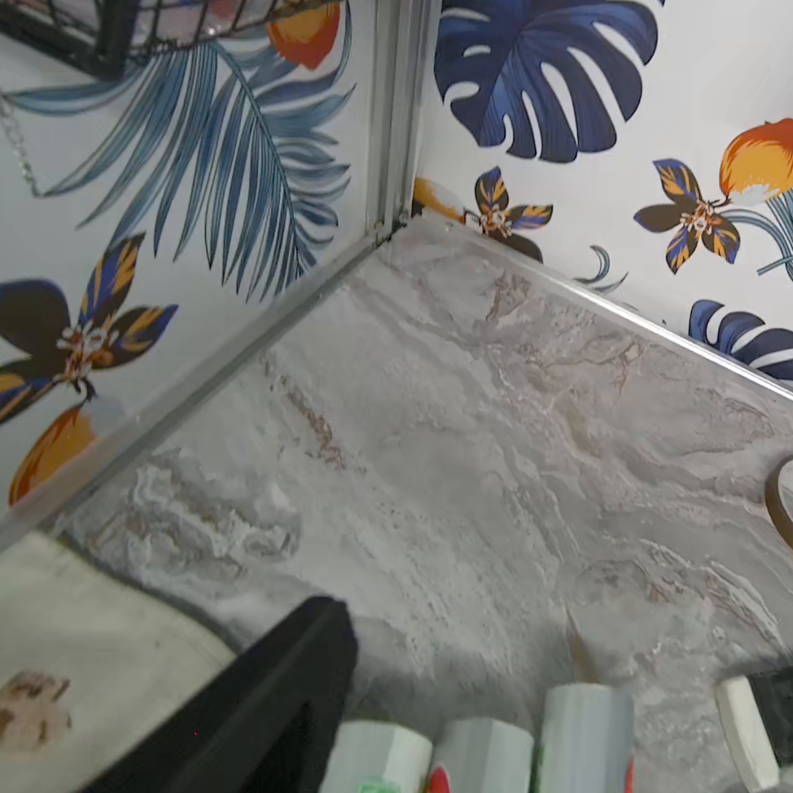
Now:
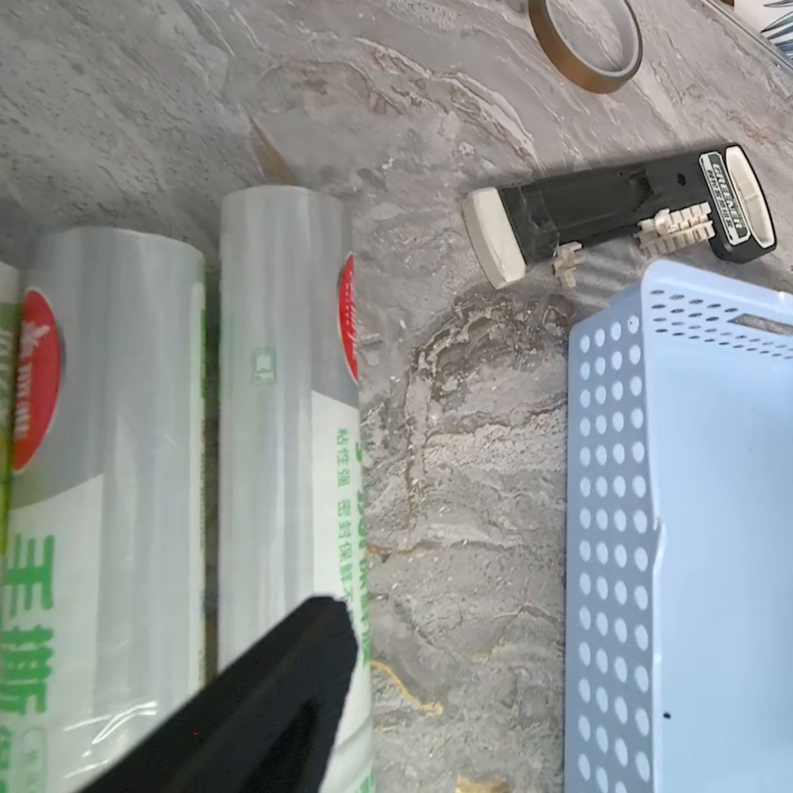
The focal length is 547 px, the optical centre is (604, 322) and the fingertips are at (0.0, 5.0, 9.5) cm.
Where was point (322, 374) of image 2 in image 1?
out of view
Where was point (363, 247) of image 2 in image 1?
[636, 735]
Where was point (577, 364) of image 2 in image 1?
out of view
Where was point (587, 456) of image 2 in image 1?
out of view
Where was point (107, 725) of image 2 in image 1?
out of view
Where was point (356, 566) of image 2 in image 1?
out of view
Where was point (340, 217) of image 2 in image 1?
[628, 714]
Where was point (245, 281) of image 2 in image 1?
[558, 771]
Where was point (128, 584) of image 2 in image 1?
out of view
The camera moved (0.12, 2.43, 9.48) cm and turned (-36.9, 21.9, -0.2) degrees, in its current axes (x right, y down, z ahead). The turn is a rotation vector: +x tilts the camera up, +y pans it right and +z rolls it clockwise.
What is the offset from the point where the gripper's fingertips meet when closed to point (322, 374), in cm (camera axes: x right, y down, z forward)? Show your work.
Same point in image 1: out of view, so can't triangulate
Depth by eye ≈ 20.5 cm
Right of the camera ≈ -10.5 cm
Down from the camera ≈ 1.8 cm
From the fingertips = (right, down, depth) − fingertips = (-10.5, 1.8, 20.5) − (0.0, 5.0, 9.5) = (-10.5, -3.2, 11.0) cm
Between the fingers? no
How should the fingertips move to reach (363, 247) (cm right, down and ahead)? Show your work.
Same point in image 1: (636, 735)
Lens distortion: small, but non-square pixels can throw off triangulation
Depth by eye ≈ 27.1 cm
Right of the camera ≈ -11.9 cm
Down from the camera ≈ -3.4 cm
From the fingertips = (right, down, depth) − fingertips = (-11.9, -3.4, 27.1) − (0.0, 5.0, 9.5) = (-11.9, -8.4, 17.6) cm
Between the fingers? no
